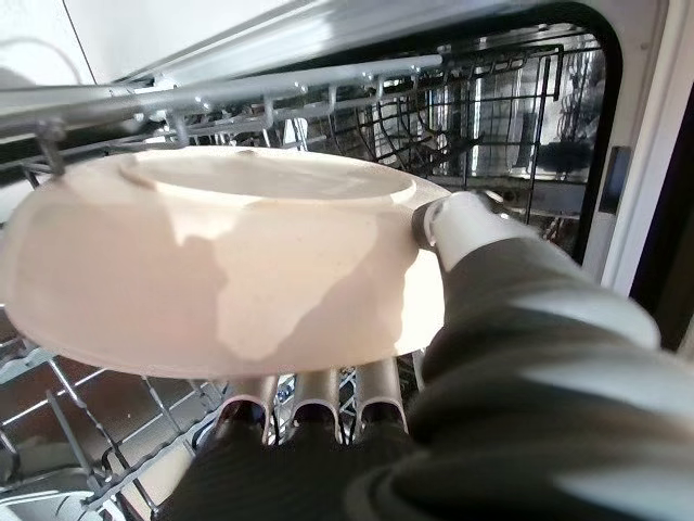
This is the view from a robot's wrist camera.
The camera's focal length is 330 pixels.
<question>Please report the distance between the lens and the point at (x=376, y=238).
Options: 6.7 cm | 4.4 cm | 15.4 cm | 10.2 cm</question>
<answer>10.2 cm</answer>
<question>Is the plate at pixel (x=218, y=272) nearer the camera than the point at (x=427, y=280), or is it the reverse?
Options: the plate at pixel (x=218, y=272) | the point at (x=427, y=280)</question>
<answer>the plate at pixel (x=218, y=272)</answer>
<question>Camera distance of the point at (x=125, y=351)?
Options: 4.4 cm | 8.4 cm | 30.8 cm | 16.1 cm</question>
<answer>8.4 cm</answer>
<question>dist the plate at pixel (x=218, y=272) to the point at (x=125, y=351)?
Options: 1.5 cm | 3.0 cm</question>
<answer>3.0 cm</answer>
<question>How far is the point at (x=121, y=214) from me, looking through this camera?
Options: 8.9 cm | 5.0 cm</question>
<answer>8.9 cm</answer>
